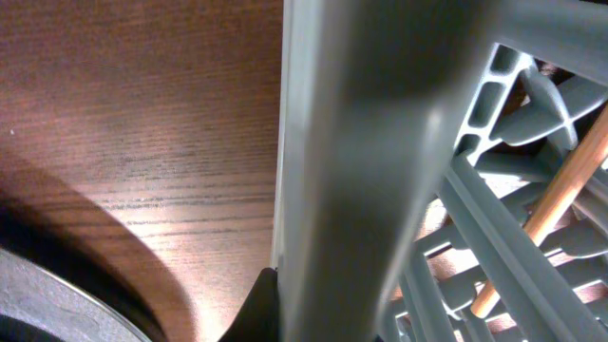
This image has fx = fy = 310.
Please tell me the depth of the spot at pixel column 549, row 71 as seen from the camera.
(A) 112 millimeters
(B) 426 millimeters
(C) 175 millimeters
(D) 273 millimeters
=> A
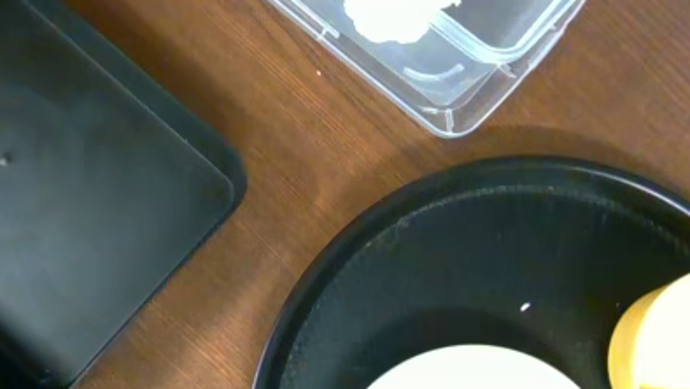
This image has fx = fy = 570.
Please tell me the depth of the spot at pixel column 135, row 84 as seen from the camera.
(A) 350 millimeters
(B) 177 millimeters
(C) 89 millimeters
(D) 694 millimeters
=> A
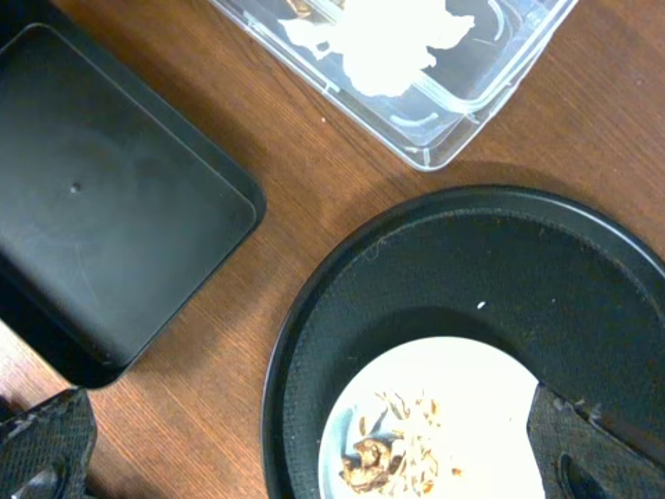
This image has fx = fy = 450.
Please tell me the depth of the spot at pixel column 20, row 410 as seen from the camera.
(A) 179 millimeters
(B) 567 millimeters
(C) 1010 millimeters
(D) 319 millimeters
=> D
